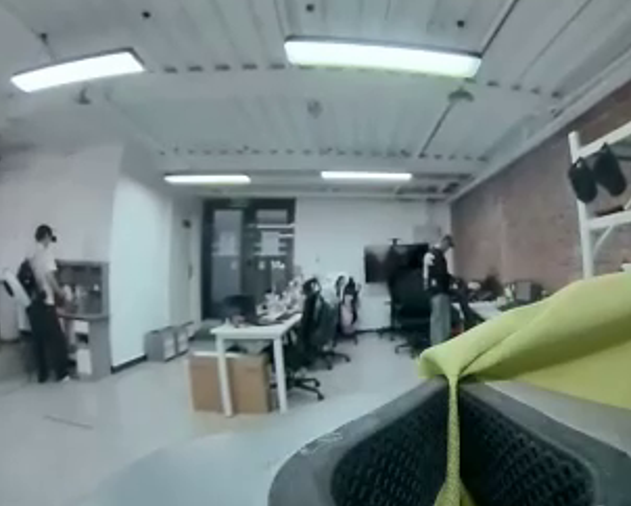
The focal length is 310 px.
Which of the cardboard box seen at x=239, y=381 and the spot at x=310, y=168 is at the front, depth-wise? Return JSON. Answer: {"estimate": "cardboard box seen at x=239, y=381"}
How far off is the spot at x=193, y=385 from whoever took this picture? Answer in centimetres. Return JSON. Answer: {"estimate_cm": 292.0}
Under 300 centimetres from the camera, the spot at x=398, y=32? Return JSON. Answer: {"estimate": true}
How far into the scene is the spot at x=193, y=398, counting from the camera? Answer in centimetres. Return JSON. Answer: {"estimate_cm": 291.8}
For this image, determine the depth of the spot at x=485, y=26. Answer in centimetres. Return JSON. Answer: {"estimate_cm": 162.8}
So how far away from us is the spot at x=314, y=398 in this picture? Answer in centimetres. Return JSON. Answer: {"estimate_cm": 303.9}
